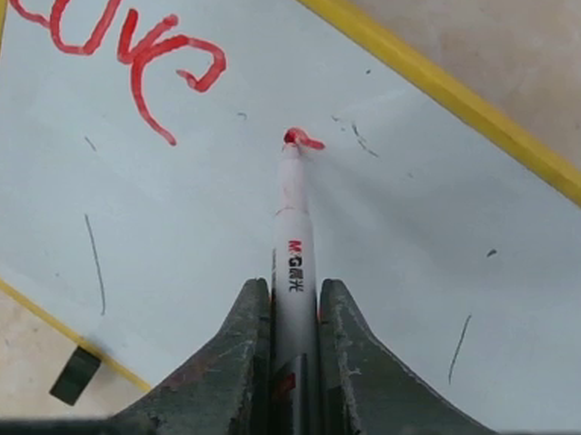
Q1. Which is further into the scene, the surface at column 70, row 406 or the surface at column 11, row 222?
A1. The surface at column 70, row 406.

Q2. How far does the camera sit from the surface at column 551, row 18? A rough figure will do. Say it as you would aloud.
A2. Thirty-four centimetres.

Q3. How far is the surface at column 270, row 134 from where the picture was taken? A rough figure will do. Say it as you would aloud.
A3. Nineteen centimetres.

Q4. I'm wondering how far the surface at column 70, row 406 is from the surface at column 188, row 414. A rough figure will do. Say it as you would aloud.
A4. Twenty-eight centimetres.

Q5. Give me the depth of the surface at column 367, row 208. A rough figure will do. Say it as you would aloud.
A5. Nineteen centimetres.

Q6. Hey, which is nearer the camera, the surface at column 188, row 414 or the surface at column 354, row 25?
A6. The surface at column 188, row 414.

